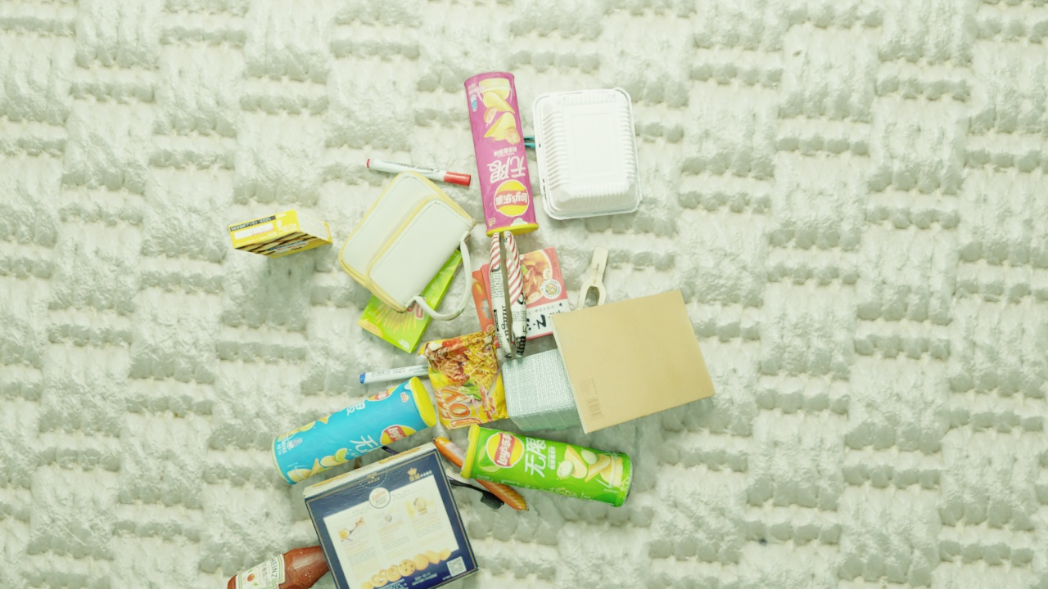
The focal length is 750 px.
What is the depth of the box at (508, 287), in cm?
95.7
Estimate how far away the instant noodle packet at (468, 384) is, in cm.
100.2
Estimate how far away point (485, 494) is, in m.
1.022
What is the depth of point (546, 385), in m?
0.929
